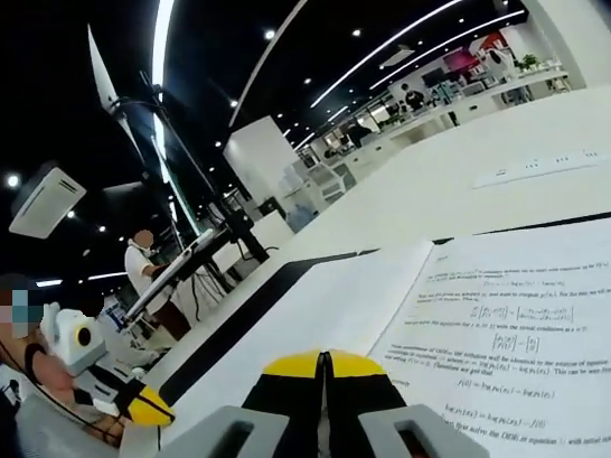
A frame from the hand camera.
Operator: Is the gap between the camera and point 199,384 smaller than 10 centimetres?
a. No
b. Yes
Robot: a
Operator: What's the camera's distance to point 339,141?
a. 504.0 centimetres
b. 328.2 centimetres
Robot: a
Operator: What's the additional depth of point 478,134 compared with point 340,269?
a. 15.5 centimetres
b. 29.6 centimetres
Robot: a
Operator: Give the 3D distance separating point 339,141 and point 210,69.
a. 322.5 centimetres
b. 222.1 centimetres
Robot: a
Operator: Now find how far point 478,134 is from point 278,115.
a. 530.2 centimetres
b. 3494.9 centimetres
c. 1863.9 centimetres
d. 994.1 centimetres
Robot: a
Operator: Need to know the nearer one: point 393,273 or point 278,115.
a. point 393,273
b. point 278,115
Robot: a
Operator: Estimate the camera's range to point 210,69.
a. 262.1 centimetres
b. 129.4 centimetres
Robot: a
